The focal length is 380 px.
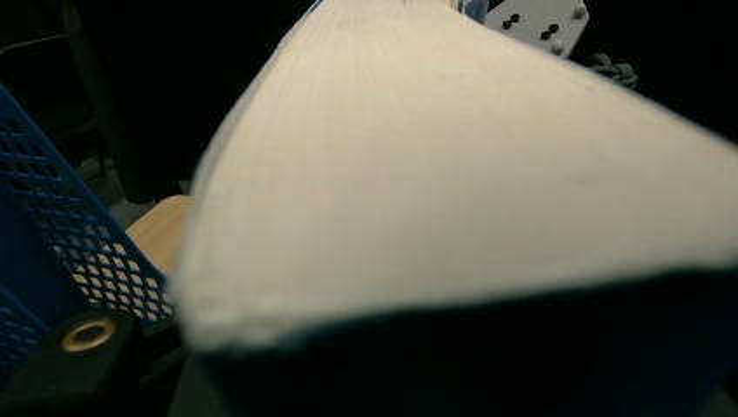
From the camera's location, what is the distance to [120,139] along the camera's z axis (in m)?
1.338

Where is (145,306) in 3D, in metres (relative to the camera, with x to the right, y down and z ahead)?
(-0.221, 0.096, 0.370)

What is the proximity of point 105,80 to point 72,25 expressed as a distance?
0.165 meters

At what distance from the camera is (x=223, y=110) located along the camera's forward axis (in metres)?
1.351

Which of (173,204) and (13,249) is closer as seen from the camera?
(13,249)

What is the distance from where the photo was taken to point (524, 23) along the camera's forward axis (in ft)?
0.660

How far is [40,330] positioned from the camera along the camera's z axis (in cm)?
25.8

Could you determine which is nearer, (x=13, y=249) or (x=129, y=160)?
(x=13, y=249)

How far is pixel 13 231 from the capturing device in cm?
33.7

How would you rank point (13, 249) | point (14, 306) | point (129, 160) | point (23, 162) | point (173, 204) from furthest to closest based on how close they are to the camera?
point (129, 160) → point (173, 204) → point (13, 249) → point (23, 162) → point (14, 306)

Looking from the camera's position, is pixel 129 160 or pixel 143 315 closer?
pixel 143 315

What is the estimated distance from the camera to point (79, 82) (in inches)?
60.27

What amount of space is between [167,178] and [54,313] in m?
1.243

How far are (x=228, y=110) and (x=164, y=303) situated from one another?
1.133m

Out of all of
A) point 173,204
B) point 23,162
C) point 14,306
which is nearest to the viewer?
point 14,306

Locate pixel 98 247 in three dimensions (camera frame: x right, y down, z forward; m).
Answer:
(-0.243, 0.035, 0.337)

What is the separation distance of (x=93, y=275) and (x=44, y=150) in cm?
14.3

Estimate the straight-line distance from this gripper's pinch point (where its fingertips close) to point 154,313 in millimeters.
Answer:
358

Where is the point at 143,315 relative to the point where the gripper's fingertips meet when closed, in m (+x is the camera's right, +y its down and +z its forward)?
(-0.239, 0.106, 0.270)

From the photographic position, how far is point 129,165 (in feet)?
4.605

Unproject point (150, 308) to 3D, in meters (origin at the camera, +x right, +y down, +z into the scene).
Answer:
(-0.215, 0.098, 0.369)

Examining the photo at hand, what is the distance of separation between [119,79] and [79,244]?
44.80 inches

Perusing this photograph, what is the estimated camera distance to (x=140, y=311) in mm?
385

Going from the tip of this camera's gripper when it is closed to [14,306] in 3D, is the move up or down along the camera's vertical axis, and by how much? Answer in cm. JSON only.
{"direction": "down", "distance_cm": 6.3}

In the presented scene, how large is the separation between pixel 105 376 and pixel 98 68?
1.461 m

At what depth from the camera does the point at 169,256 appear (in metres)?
0.503
